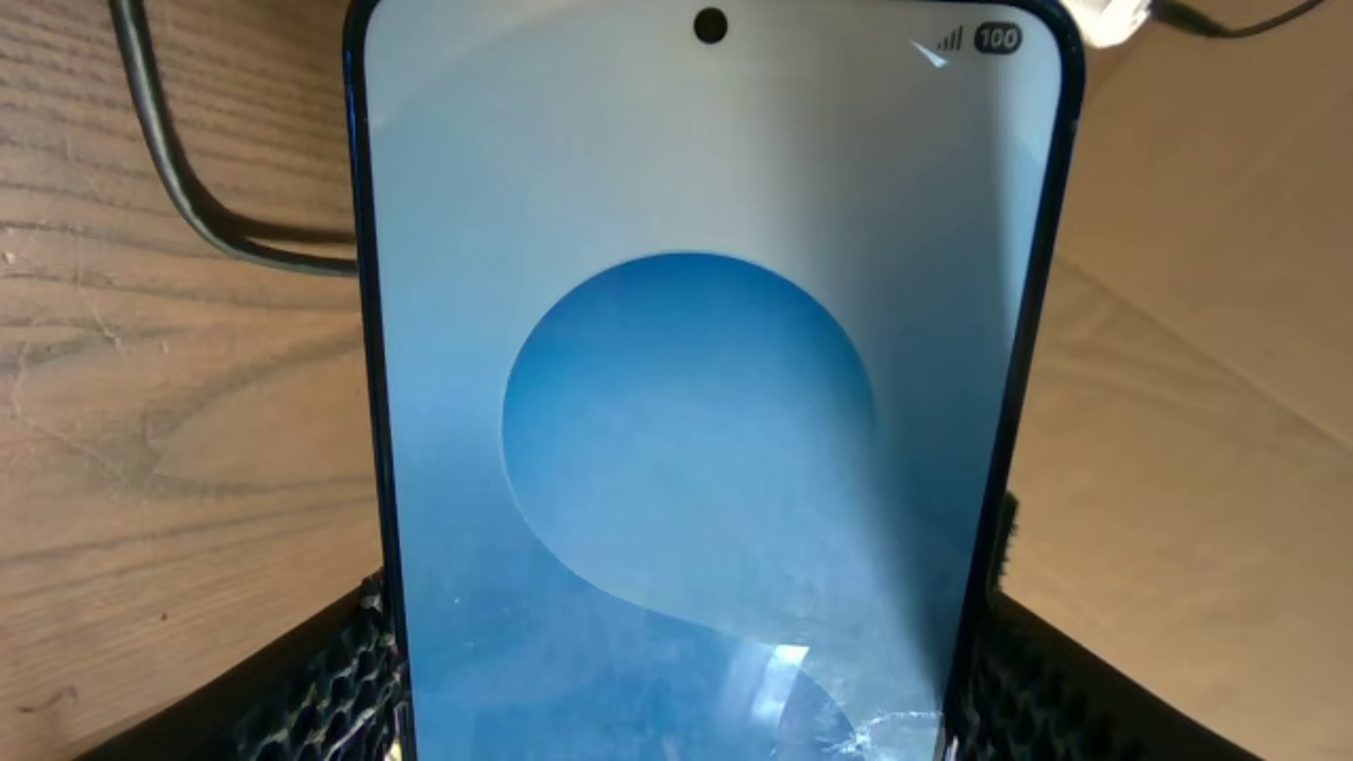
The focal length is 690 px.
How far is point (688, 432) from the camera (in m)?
0.081
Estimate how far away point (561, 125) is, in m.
0.072
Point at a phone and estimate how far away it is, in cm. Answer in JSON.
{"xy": [711, 201], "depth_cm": 7.4}
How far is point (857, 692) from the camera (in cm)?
9.1
